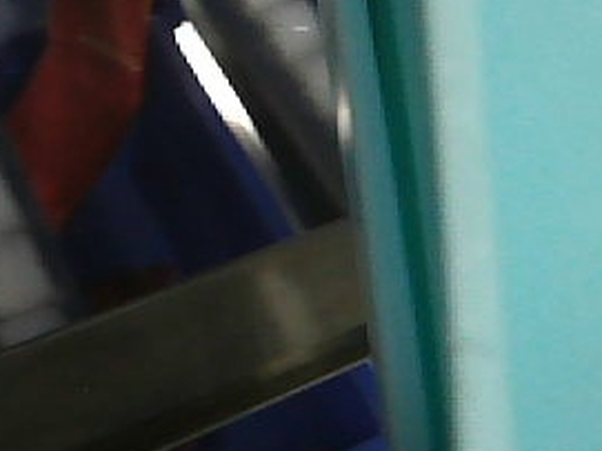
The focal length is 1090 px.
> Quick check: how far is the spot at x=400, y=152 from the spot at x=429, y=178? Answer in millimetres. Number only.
6
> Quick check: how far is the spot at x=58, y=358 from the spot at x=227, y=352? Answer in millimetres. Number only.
59
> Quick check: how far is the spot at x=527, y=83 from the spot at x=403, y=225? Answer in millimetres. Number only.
76
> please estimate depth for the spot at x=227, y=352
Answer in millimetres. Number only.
414
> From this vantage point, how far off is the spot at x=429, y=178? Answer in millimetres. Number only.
105
